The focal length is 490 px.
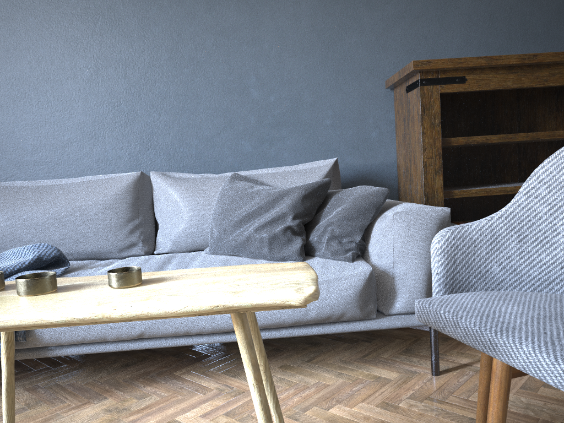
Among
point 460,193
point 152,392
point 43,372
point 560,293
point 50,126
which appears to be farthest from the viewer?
point 50,126

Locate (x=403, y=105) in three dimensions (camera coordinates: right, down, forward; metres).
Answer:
(0.58, -0.54, 2.34)

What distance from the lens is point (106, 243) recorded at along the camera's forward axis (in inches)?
83.5

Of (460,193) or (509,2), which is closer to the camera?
(460,193)

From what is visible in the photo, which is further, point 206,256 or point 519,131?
point 519,131

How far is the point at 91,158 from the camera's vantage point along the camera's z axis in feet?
8.09

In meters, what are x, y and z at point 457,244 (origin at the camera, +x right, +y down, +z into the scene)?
(0.45, 0.07, 1.25)

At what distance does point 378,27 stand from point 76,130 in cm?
160

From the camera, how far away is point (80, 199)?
212 cm

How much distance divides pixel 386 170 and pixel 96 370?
1.66 meters

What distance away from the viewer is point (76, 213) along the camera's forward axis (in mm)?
2100

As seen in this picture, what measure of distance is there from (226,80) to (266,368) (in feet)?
5.72

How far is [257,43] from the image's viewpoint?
2.45m

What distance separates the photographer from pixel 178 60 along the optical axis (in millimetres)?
2439

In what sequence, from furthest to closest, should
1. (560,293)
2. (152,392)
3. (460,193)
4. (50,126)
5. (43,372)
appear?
(50,126), (460,193), (43,372), (152,392), (560,293)

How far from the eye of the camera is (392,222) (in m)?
1.68

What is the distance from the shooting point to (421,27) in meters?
2.48

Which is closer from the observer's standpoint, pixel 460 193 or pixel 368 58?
pixel 460 193

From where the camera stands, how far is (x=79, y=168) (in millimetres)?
2468

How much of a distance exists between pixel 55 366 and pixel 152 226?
712mm

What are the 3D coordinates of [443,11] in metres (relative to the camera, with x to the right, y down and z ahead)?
(0.82, -1.05, 2.47)

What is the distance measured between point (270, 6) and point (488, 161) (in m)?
1.36

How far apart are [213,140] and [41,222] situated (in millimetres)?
887
